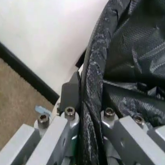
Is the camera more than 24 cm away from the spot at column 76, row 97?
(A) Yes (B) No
B
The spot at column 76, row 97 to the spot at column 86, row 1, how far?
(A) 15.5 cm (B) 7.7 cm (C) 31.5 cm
C
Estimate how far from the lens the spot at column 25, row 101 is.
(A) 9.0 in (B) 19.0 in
B
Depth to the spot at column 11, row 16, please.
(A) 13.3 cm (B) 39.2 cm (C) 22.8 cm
B
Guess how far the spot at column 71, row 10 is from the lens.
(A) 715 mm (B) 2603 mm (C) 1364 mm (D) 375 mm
D
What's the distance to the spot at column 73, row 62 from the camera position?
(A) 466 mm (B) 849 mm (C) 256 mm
A
